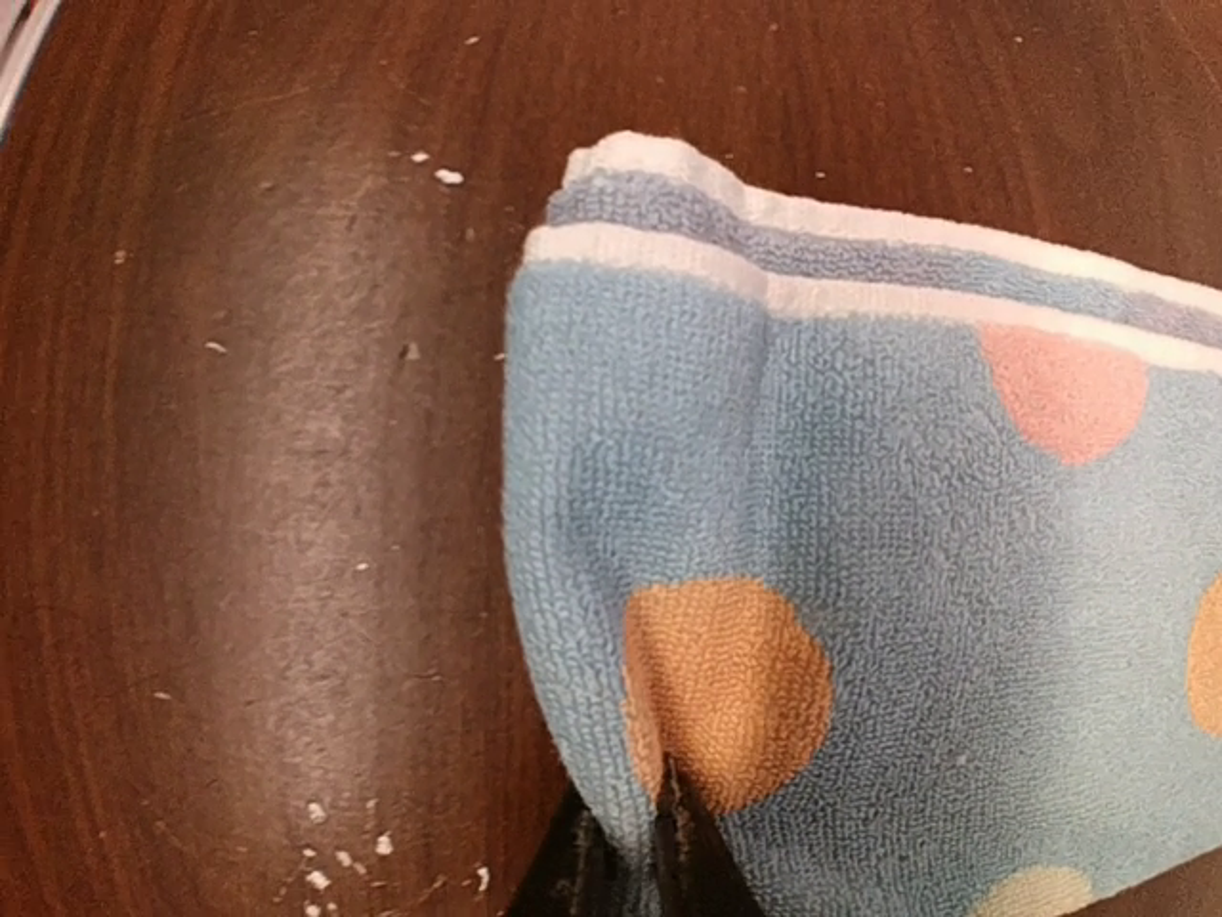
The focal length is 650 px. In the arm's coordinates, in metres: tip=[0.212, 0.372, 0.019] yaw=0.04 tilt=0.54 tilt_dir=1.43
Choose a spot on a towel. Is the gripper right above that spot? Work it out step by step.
Towel: pixel (863, 478)
Spot straight below the gripper: (630, 801)
Offset right in the picture ≈ 0.039 m
Offset up in the picture ≈ 0.050 m
Picture right, in the arm's axes = (cos(yaw), sin(yaw)) = (cos(0.04), sin(0.04)) = (0.999, 0.040)
Picture up, in the arm's axes = (-sin(yaw), cos(yaw)) = (-0.040, 0.999)
Move = offset right * picture right + offset up * picture up = 0.039 * (0.999, 0.040) + 0.050 * (-0.040, 0.999) = (0.037, 0.052) m
Target = tip + move = (0.212, 0.372) + (0.037, 0.052) = (0.249, 0.424) m
Distance to move = sqrt(0.037^2 + 0.052^2) = 0.064 m
Lined up (within 0.02 m)? 0.064 >= 0.02, so no
